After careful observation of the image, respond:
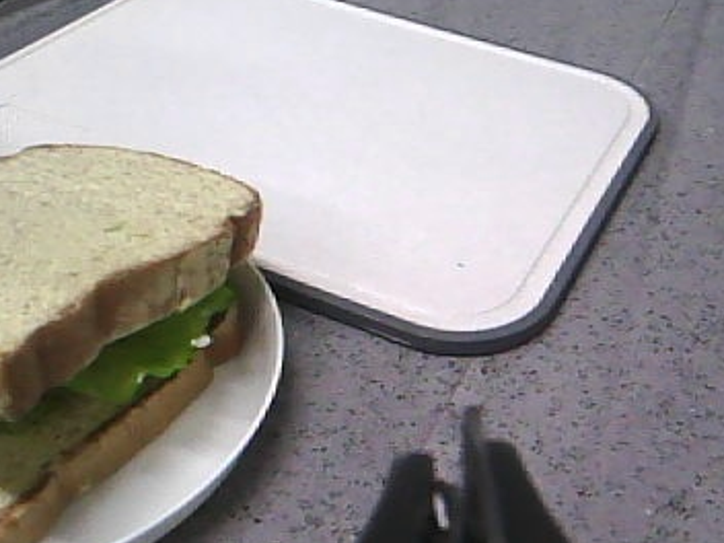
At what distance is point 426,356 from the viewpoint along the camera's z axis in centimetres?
37.4

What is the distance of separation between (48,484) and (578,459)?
0.166 meters

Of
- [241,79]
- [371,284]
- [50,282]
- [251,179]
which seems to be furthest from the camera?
[241,79]

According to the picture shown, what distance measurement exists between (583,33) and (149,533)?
1.383 ft

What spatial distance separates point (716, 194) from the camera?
1.537 ft

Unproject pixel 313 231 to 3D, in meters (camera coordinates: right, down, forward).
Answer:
(-0.020, -0.017, 0.419)

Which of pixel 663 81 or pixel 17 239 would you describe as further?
pixel 663 81

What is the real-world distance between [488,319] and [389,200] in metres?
0.084

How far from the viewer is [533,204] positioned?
1.452 ft

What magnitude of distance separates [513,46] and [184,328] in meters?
0.326

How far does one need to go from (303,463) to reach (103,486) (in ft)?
0.200

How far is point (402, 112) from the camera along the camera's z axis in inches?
19.65

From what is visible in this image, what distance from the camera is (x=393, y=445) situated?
0.340m

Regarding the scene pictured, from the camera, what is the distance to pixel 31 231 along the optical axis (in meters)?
0.318

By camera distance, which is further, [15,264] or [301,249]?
[301,249]

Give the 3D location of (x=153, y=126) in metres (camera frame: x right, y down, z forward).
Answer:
(-0.097, -0.067, 0.479)

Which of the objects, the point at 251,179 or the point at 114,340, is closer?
the point at 114,340

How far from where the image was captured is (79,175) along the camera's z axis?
0.357 metres

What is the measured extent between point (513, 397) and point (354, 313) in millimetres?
67

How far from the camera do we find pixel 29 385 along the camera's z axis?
0.272 m

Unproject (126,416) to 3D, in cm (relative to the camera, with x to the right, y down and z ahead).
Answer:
(-7.2, 4.4, 31.8)

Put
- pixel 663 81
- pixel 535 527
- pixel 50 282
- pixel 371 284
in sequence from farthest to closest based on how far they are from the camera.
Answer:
pixel 663 81, pixel 371 284, pixel 50 282, pixel 535 527

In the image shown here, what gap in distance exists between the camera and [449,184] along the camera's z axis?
45.2 centimetres
